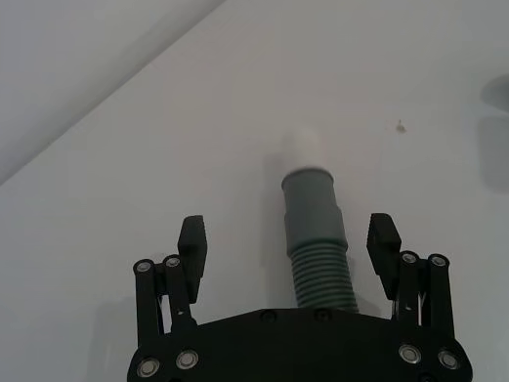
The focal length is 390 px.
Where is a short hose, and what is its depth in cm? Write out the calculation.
Position in the image: (318, 265)
Edges: (287, 247), (345, 237)
Span in pixels = √((345 − 287)² + (247 − 237)²) = 59 px
Physical span ≈ 2.3 cm
Distance = focal length × physical span / span in pixels = 390 × 2.3 / 59 = 15.2 cm
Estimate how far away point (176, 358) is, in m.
0.095
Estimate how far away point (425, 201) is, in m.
0.180
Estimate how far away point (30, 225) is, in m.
0.164
